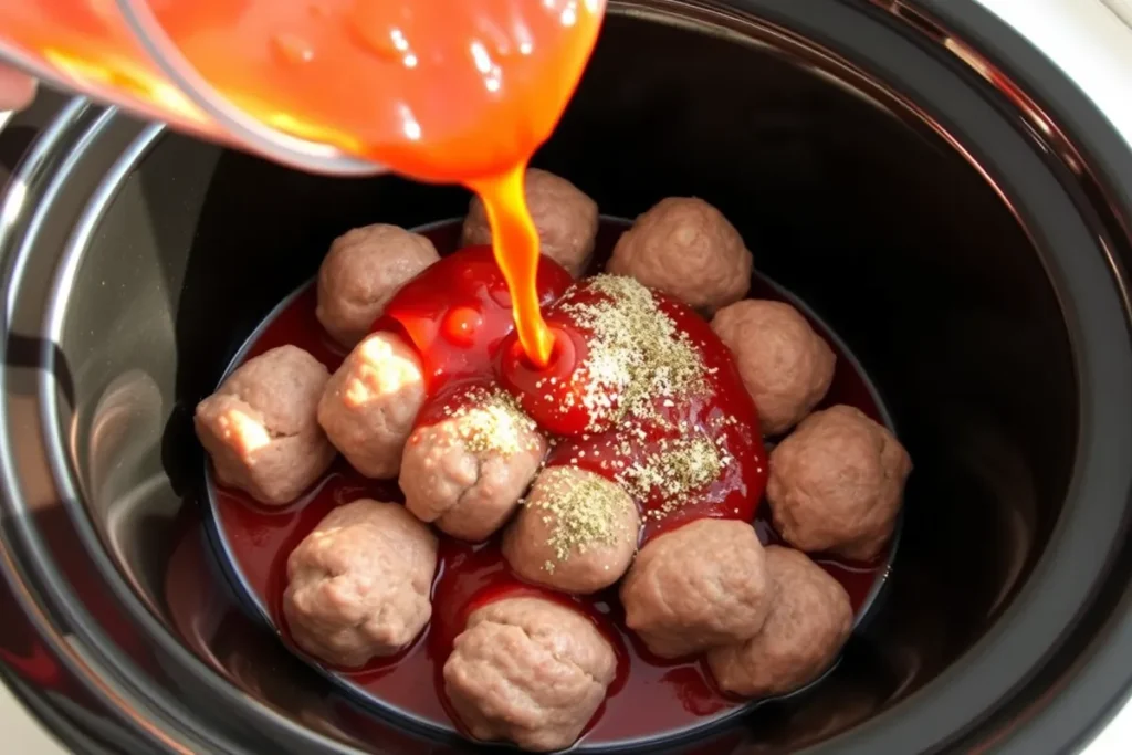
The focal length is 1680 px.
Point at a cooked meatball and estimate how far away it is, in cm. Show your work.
Position in the image: (360, 584)
Opposite edges: (315, 654), (408, 512)
Size in the image = sqrt((408 - 315)^2 + (654 - 512)^2) = 170 px
Real size ≈ 4.0 cm
Distance from the camera = focal length * real size / size in the image = 1680 * 4.0 / 170 = 39.5 cm
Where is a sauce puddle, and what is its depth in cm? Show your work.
Position in the image: (480, 564)
Opposite edges: (208, 479), (859, 615)
Size in the image = sqrt((859 - 208)^2 + (615 - 479)^2) = 665 px
Real size ≈ 16.5 cm
Distance from the camera = focal length * real size / size in the image = 1680 * 16.5 / 665 = 41.7 cm
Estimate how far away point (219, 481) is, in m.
0.437
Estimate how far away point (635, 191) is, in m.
0.481
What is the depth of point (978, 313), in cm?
41.6
